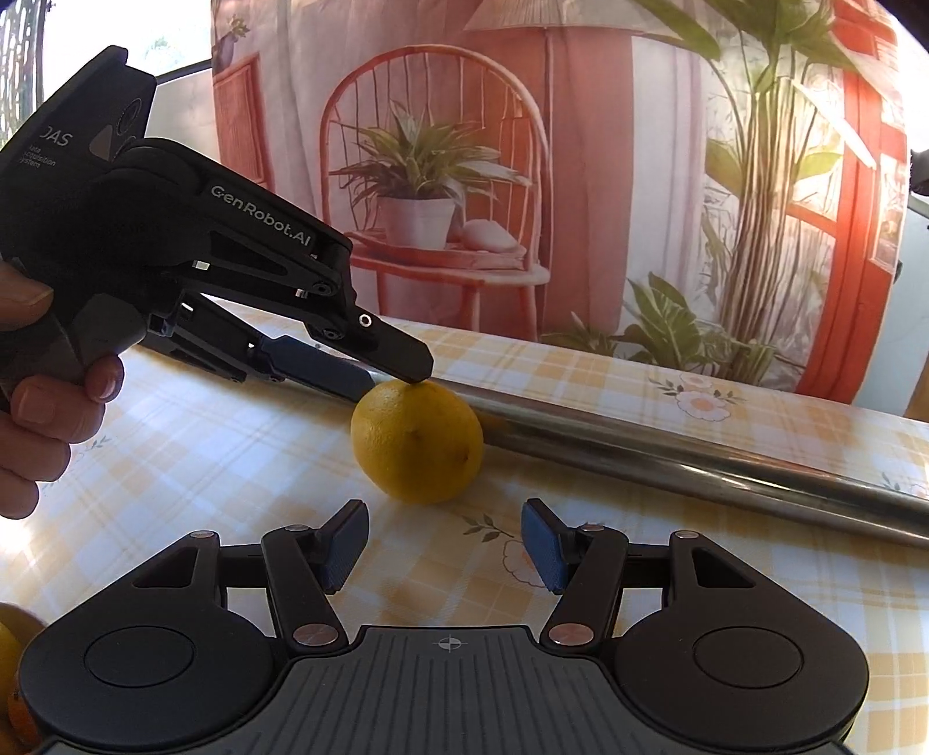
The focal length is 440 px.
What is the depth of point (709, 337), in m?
0.501
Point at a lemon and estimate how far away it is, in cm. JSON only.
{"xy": [417, 439], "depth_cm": 17.0}
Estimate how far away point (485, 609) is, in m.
0.151
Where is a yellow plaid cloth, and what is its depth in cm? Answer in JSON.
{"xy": [191, 449], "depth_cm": 23.7}
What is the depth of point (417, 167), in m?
0.590
